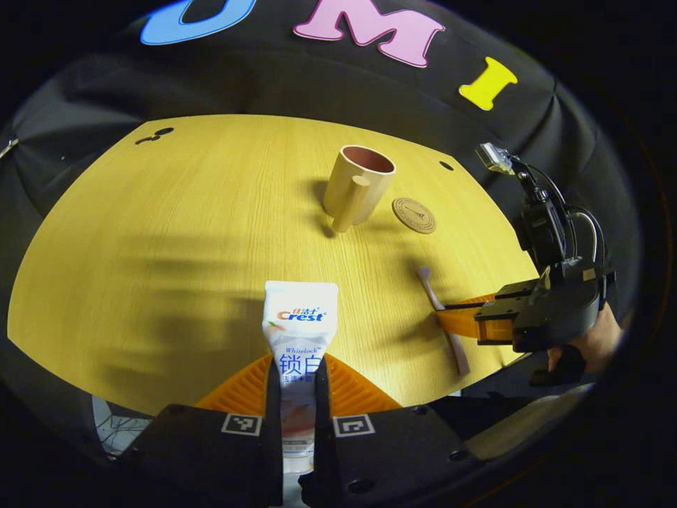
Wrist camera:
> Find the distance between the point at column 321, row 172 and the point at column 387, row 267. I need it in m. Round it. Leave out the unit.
0.22
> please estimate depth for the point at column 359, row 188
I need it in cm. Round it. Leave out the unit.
21
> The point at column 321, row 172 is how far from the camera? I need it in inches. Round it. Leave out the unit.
15
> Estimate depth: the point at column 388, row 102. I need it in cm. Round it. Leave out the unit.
50
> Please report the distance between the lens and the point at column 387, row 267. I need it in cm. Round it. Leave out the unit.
29
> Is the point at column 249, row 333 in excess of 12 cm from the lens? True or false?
True
